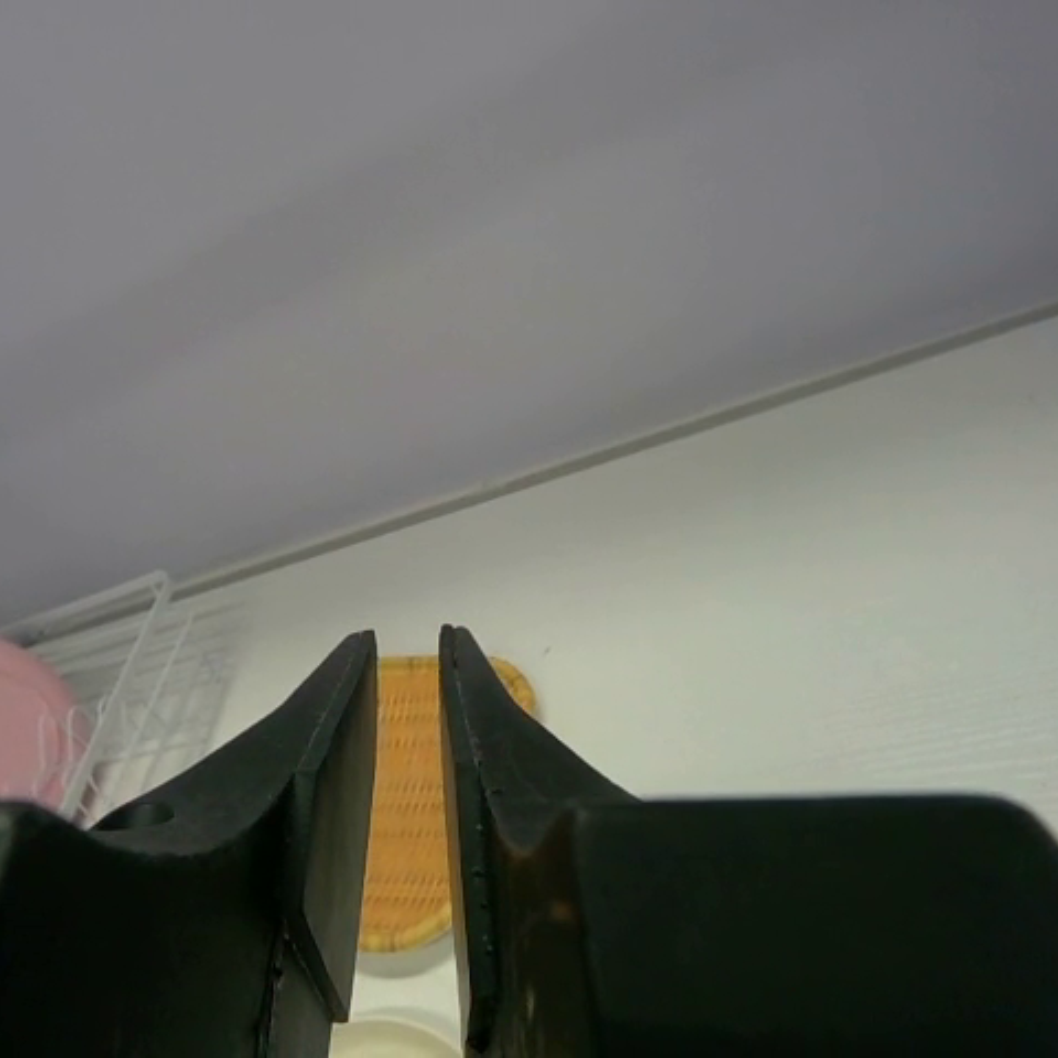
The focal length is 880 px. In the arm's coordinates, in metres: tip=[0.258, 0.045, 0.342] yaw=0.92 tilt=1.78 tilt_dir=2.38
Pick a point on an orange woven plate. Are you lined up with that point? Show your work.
Orange woven plate: pixel (406, 913)
Spot straight below the gripper: below the image
Error right in the image ≈ -0.178 m
Error up in the image ≈ 0.150 m
Image right, in the arm's axes = (cos(yaw), sin(yaw)) = (cos(0.92), sin(0.92)) = (0.606, 0.796)
Image up, in the arm's axes = (-sin(yaw), cos(yaw)) = (-0.796, 0.606)
Move = error right · image right + error up · image up = -0.178 · (0.606, 0.796) + 0.150 · (-0.796, 0.606) = (-0.227, -0.051) m
Goal = tip + move = (0.258, 0.045) + (-0.227, -0.051) = (0.031, -0.006) m
Length of the move = √((-0.227)² + (-0.051)²) = 0.233 m
Lined up (within 0.02 m)? 0.233 ≥ 0.02, so no
